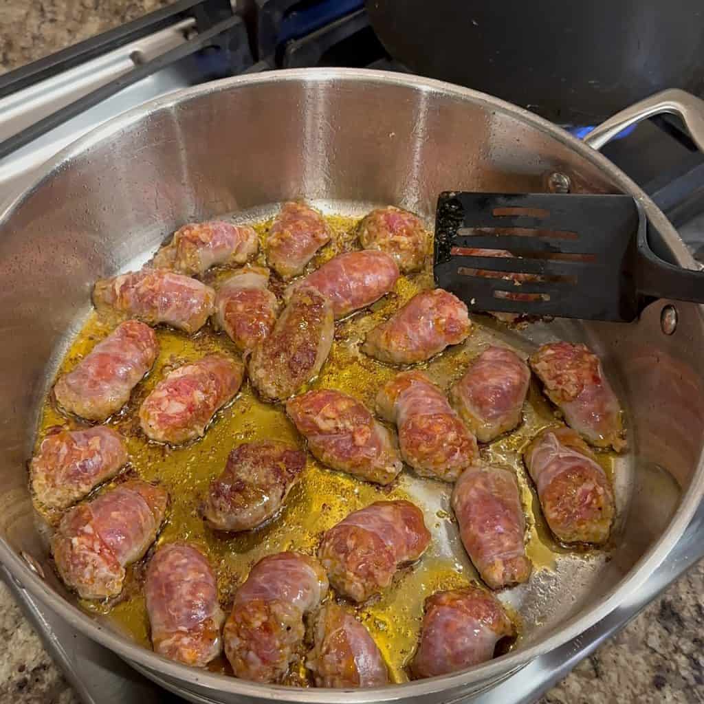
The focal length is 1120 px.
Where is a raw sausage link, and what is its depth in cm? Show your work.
Position in the image: (271, 615)
Endpoints: (242, 678), (301, 555)
Span in the image = sqrt((301 - 242)^2 + (678 - 555)^2) = 136 px
Actual span: about 5.6 cm
Distance from the camera = focal length * actual span / span in the image = 1120 * 5.6 / 136 = 46.1 cm
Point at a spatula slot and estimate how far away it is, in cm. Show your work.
Position in the image: (518, 276)
Endpoints: (457, 271), (577, 280)
Span in the image = sqrt((577 - 457)^2 + (280 - 271)^2) = 120 px
Actual span: about 5.9 cm
Distance from the camera = focal length * actual span / span in the image = 1120 * 5.9 / 120 = 55.1 cm
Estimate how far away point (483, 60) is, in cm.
53.6
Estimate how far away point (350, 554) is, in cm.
47.3
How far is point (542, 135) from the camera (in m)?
0.544
